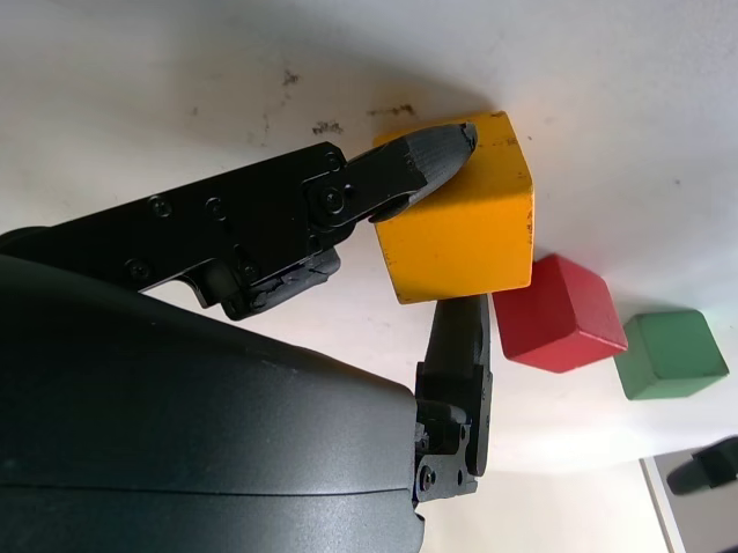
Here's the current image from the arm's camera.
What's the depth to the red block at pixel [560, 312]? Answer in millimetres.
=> 223 mm
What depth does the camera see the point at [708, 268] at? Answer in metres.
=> 0.263 m
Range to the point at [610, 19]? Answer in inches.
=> 5.4 in
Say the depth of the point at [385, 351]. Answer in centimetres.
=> 34.4 cm
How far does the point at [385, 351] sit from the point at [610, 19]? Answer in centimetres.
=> 25.4 cm
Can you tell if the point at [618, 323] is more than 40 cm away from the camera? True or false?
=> false
